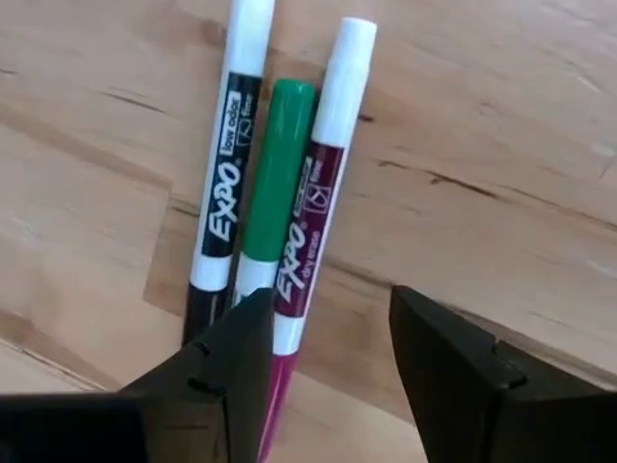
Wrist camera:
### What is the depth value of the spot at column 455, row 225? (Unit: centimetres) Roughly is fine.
Roughly 11 centimetres from the viewpoint.

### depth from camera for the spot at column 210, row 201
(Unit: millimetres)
Estimated at 110 millimetres.

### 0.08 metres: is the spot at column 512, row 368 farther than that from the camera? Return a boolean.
false

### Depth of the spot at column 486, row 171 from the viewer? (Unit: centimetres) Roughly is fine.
Looks like 10 centimetres.

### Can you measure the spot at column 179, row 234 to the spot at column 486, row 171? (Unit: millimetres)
The distance is about 86 millimetres.

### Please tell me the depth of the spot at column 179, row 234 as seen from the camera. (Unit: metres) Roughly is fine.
Somewhere near 0.12 metres.

